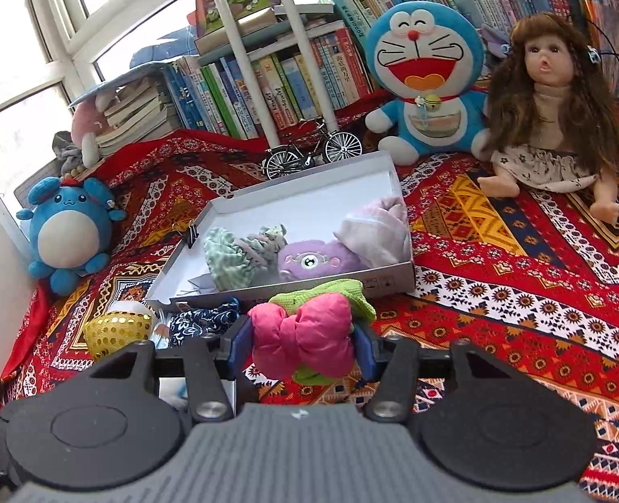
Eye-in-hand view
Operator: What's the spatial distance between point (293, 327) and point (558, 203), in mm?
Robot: ~328 millimeters
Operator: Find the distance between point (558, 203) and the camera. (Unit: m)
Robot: ~0.254 meters
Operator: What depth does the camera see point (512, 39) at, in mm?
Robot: ~238 millimeters
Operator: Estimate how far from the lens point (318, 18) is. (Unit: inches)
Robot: ~16.3 inches
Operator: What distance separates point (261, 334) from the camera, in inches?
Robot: ~5.2 inches
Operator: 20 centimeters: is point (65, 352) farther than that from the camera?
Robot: yes
